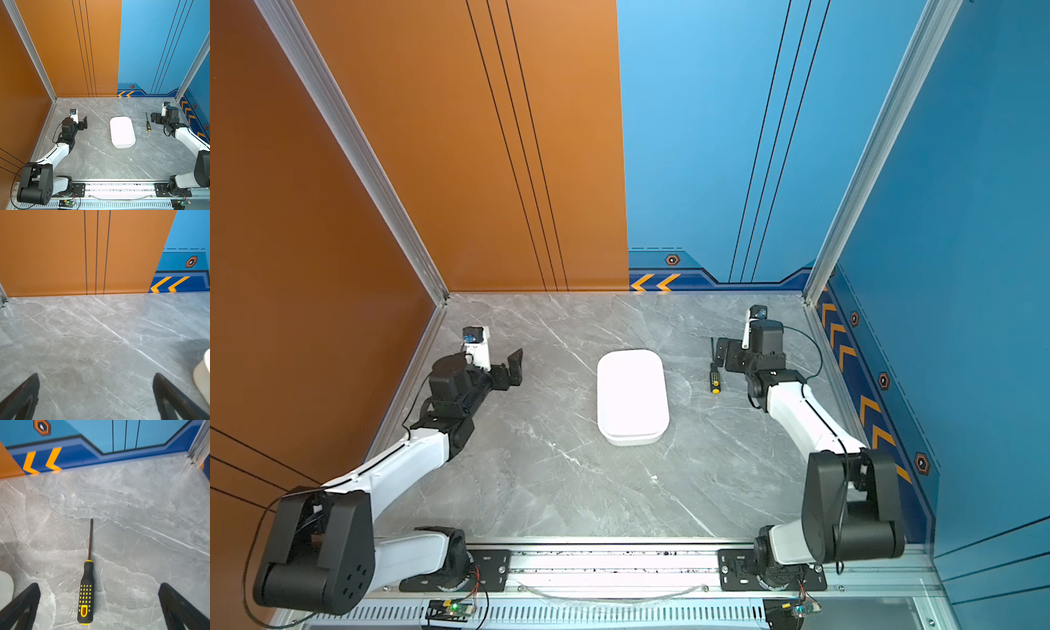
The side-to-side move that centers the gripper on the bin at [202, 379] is 20.7 cm to the right.
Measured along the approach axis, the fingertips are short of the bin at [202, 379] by 8.9 cm.
